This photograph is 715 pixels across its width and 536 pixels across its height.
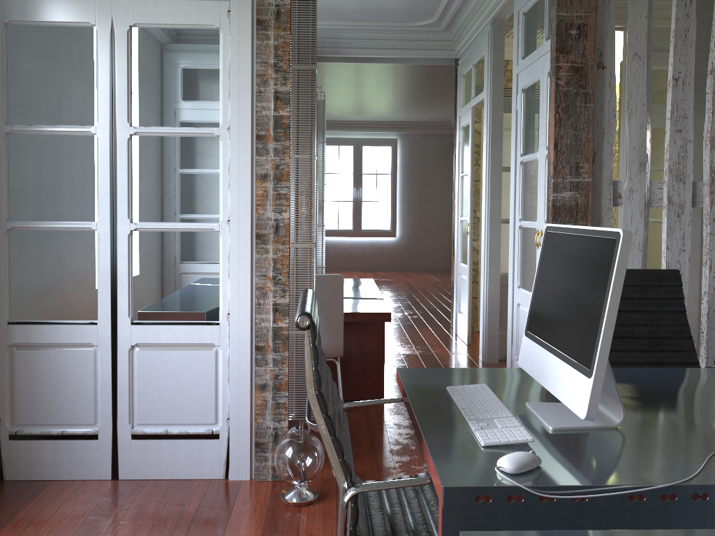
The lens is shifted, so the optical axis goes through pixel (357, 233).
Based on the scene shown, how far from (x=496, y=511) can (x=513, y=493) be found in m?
0.05

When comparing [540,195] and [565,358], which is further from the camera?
[540,195]

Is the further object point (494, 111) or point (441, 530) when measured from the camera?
point (494, 111)

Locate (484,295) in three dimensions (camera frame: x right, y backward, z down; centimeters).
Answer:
(105, -508, 51)

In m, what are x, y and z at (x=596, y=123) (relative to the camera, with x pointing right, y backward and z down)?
(1.07, -2.78, -0.49)

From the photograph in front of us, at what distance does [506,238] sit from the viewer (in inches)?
203

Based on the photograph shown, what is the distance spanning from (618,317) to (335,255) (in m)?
10.2

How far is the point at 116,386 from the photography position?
111 inches

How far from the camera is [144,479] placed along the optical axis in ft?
9.32

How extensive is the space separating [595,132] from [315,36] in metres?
1.33

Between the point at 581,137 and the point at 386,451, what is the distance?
1.83 metres

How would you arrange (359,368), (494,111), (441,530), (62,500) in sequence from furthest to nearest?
(494,111), (359,368), (62,500), (441,530)

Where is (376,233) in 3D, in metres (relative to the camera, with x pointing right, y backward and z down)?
(0.37, -12.40, 0.00)

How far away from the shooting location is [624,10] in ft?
16.6

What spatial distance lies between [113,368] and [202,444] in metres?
0.54

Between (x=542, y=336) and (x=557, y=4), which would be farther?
(x=557, y=4)

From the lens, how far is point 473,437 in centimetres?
141

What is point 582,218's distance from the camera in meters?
2.75

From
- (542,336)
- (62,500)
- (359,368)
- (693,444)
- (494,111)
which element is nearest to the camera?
(693,444)

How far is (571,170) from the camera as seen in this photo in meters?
2.74

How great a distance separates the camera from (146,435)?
2833 mm

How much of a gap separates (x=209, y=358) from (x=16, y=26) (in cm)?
172

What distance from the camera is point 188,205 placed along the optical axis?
111 inches
